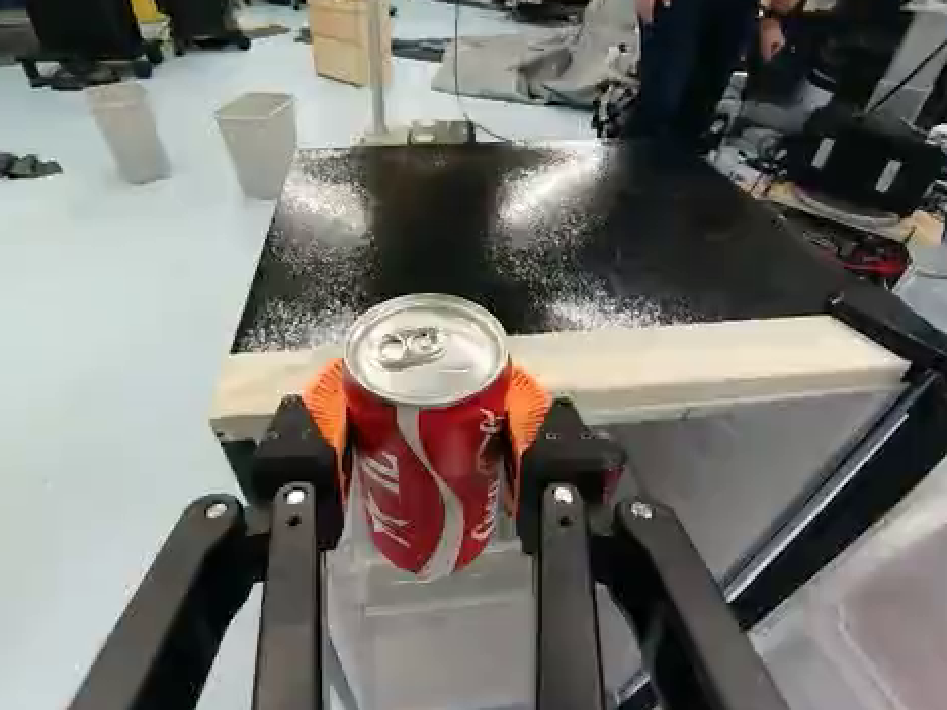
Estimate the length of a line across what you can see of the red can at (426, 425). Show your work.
True size: about 12.0 cm
Edges: (426, 296), (426, 577)
Size in the image = 577 - 296 = 281 px
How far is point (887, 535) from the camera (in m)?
0.286
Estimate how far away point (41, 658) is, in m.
0.837
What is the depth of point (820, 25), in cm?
210.8
